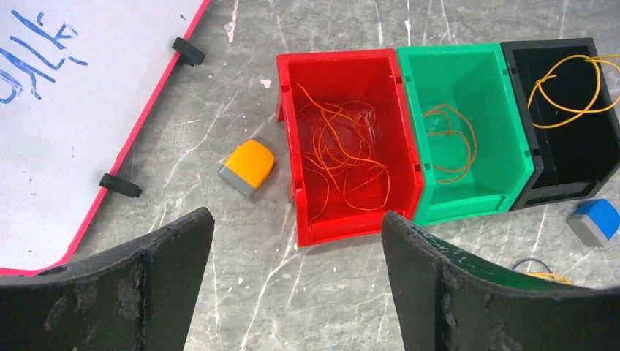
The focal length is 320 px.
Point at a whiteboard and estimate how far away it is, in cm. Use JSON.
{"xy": [89, 56], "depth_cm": 26.3}
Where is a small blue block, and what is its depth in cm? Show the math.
Pixel: (593, 221)
Endpoints: (580, 237), (611, 205)
Apparent size = sqrt((611 - 580)^2 + (237 - 205)^2) = 45 px
Real size: about 5.5 cm
Distance from the camera = focal length * real size / apparent size = 320 * 5.5 / 45 = 39.1 cm
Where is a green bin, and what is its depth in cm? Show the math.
Pixel: (455, 74)
Endpoints: (459, 45), (476, 215)
Apparent size = sqrt((476 - 459)^2 + (215 - 45)^2) = 171 px
Real size: about 18.1 cm
Distance from the camera = focal length * real size / apparent size = 320 * 18.1 / 171 = 33.9 cm
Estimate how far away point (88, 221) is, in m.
0.290
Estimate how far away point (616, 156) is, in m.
0.338
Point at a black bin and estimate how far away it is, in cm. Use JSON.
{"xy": [573, 149], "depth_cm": 38.0}
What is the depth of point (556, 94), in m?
0.388
